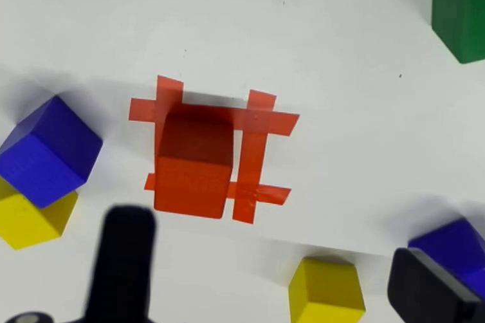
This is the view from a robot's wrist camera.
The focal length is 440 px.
- how wide the red block at (193,162) is?
- 1.9 inches
- Depth estimate for the red block at (193,162), please.
- 10.9 inches
- Checking: how far is the blue block at (44,157) from my camera right now?
- 11.5 inches
- From end to end, how long is the red block at (193,162)?
- 3.0 inches
- i need the depth for the yellow block at (27,225)
- 13.3 inches
